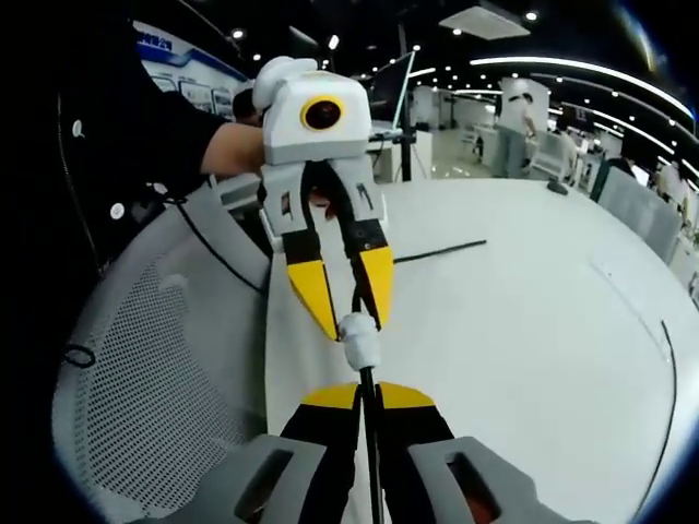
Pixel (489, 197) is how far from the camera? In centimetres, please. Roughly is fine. I'd estimate 51 cm.
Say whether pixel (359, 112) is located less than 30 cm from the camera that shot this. Yes
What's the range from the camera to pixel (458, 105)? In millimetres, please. It's 4361 mm away.
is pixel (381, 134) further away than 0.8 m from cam No
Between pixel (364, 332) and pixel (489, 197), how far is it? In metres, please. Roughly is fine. I get 0.57 m.
